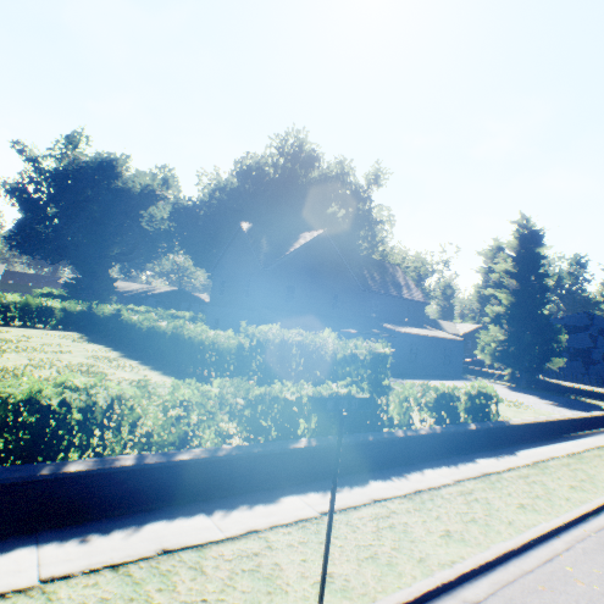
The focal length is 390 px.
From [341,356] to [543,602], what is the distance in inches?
285

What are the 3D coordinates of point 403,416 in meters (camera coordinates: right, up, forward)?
(3.13, -3.45, 12.18)

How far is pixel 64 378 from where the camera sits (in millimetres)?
7135

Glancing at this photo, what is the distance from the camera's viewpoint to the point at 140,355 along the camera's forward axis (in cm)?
2400

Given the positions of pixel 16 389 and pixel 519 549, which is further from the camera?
pixel 519 549

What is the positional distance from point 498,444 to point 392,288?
2791cm

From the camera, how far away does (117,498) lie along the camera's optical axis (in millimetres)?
6411

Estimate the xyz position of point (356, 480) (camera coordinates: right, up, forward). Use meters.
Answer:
(1.21, -3.79, 8.74)

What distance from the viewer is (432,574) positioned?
5.70 meters

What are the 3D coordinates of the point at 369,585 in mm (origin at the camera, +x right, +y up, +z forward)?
(879, -3606, 5321)

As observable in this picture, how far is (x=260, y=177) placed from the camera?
5260 cm

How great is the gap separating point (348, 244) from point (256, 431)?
127 feet

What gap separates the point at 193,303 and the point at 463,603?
203ft

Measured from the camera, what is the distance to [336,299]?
35408 mm

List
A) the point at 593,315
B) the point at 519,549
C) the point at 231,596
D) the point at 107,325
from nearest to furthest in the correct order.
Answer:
the point at 231,596
the point at 519,549
the point at 107,325
the point at 593,315

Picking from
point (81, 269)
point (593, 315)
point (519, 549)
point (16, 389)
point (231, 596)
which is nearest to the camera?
point (231, 596)

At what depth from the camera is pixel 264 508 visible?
277 inches

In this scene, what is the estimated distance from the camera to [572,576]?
20.5ft

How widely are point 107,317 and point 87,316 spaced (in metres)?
3.76

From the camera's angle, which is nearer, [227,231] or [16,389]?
[16,389]

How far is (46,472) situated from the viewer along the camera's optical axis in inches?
230

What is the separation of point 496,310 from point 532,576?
34.5 metres

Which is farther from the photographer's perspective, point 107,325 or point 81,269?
point 81,269
